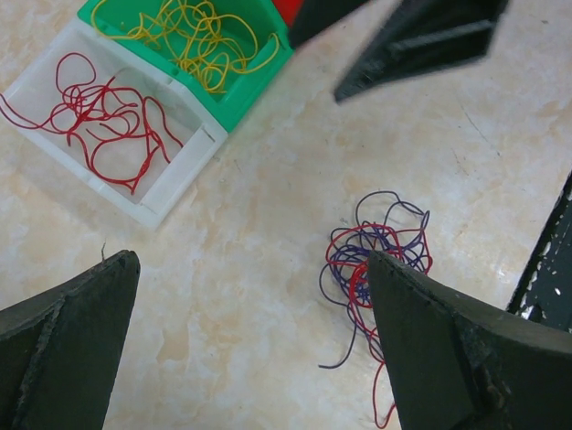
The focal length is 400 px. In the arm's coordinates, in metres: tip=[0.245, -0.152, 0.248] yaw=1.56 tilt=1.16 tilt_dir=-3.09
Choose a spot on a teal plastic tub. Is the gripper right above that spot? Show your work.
Teal plastic tub: pixel (251, 87)
Going straight down, the gripper lands at: (286, 301)
Error right in the picture: about -0.027 m
Error up in the picture: about 0.205 m
Picture right, in the arm's axes = (cos(yaw), sin(yaw)) = (cos(1.56), sin(1.56)) = (0.011, 1.000)
Picture up, in the arm's axes = (-sin(yaw), cos(yaw)) = (-1.000, 0.011)
Move = error right * picture right + error up * picture up = -0.027 * (0.011, 1.000) + 0.205 * (-1.000, 0.011) = (-0.205, -0.025) m
New position = tip + move = (0.245, -0.152) + (-0.205, -0.025) = (0.040, -0.177) m
Length of the move = sqrt((-0.205)^2 + (-0.025)^2) = 0.207 m
Lined up (within 0.02 m)? 0.207 >= 0.02, so no
